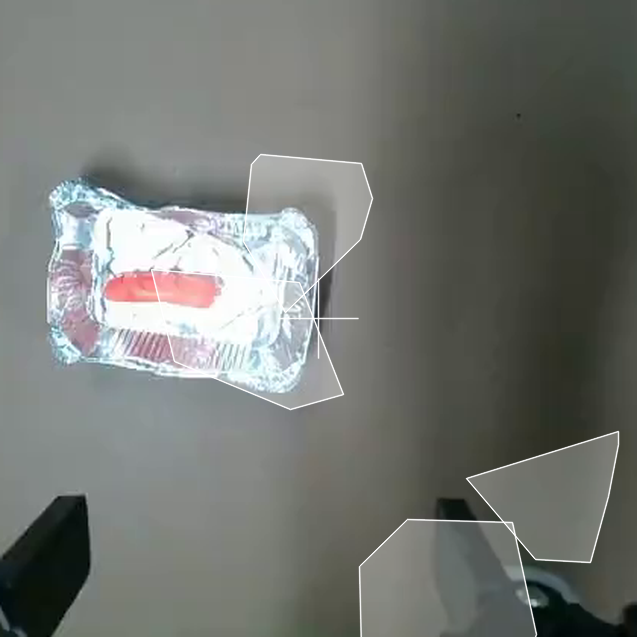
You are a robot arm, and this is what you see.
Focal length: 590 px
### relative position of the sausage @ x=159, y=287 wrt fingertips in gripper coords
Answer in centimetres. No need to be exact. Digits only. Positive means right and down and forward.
(-12, -3, 37)

